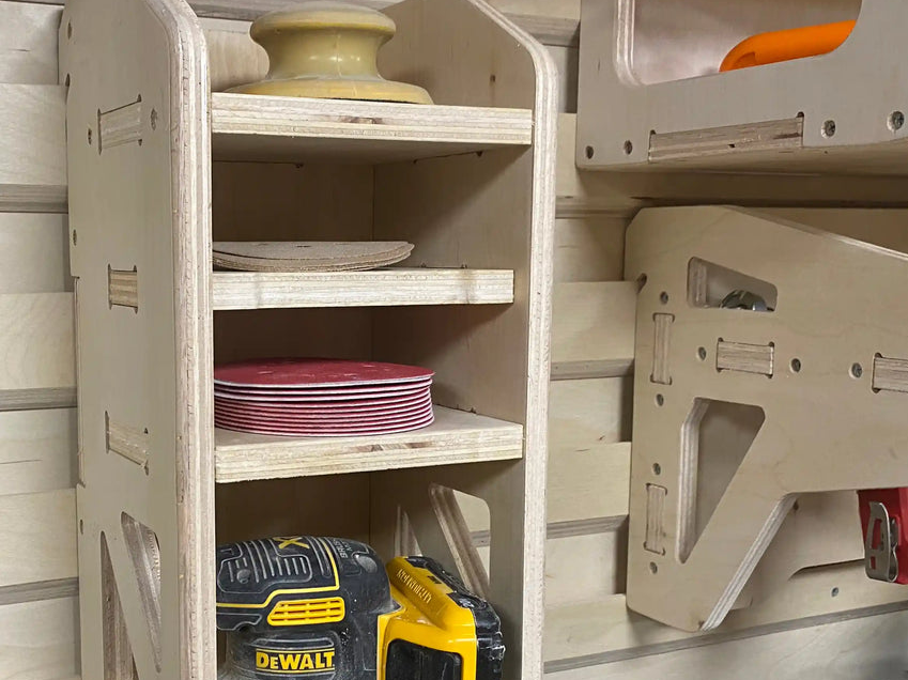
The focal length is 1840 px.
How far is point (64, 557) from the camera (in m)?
1.147
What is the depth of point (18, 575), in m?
1.137
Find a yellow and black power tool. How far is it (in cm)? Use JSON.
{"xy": [342, 667], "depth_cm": 102.8}
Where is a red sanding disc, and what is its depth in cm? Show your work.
Location: (312, 373)
Opposite edges: (214, 373), (432, 373)
Apparent size = 432 - 214 = 218 px
Physical size: about 12.4 cm
Depth = focal length * physical size / apparent size = 1840 * 12.4 / 218 = 104.7 cm
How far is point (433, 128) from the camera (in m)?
0.991
